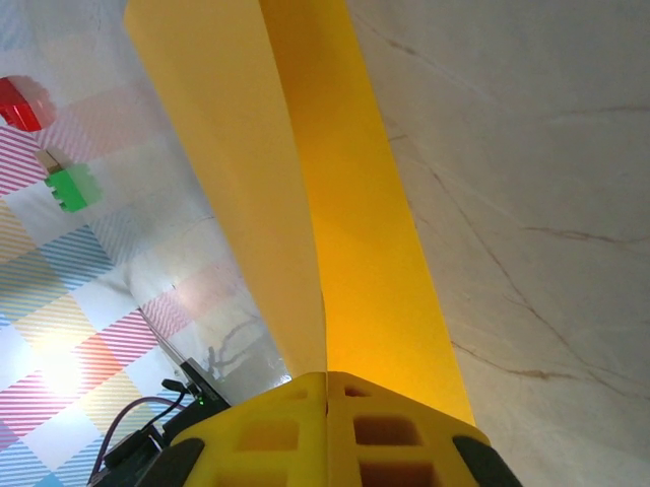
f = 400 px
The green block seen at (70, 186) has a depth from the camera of 456 mm.
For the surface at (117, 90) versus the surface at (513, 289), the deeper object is the surface at (117, 90).
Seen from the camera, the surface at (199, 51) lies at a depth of 100 mm.
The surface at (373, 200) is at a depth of 79 mm.
